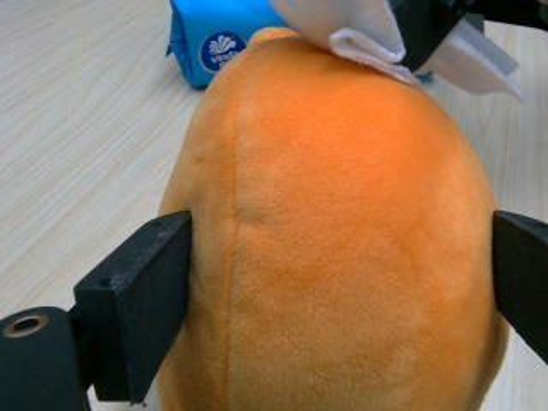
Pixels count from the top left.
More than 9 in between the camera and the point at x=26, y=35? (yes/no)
yes
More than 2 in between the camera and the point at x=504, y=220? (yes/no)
yes
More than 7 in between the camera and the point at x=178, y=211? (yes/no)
no
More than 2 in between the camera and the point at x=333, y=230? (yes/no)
yes
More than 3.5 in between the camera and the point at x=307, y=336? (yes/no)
no
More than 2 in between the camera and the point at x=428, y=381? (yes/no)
yes
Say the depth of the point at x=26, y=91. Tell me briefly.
The range from the camera to the point at x=26, y=91 is 12.2 in.
